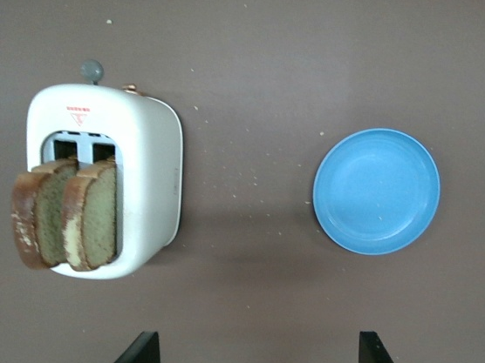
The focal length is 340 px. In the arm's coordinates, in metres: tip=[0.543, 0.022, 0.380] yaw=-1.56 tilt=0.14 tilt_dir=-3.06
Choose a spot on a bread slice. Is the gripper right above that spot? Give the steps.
Bread slice: pixel (37, 191)
Spot straight below the gripper: (273, 195)
Error right in the image ≈ -0.214 m
Error up in the image ≈ 0.048 m
Image right, in the arm's axes = (cos(yaw), sin(yaw)) = (cos(-1.56), sin(-1.56)) = (0.011, -1.000)
Image up, in the arm's axes = (-sin(yaw), cos(yaw)) = (1.000, 0.011)
Move = error right × image right + error up × image up = -0.214 × (0.011, -1.000) + 0.048 × (1.000, 0.011) = (0.046, 0.215) m
Target = tip + move = (0.543, 0.022) + (0.046, 0.215) = (0.589, 0.237) m
Distance to move = √(0.046² + 0.215²) = 0.220 m
Lined up (within 0.02 m)? 0.220 ≥ 0.02, so no
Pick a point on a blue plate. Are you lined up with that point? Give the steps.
Blue plate: pixel (377, 183)
Spot straight below the gripper: (273, 195)
Error right in the image ≈ 0.166 m
Error up in the image ≈ 0.016 m
Image right, in the arm's axes = (cos(yaw), sin(yaw)) = (cos(-1.56), sin(-1.56)) = (0.011, -1.000)
Image up, in the arm's axes = (-sin(yaw), cos(yaw)) = (1.000, 0.011)
Move = error right × image right + error up × image up = 0.166 × (0.011, -1.000) + 0.016 × (1.000, 0.011) = (0.018, -0.166) m
Target = tip + move = (0.543, 0.022) + (0.018, -0.166) = (0.561, -0.144) m
Distance to move = √(0.018² + (-0.166)²) = 0.167 m
Lined up (within 0.02 m)? 0.167 ≥ 0.02, so no
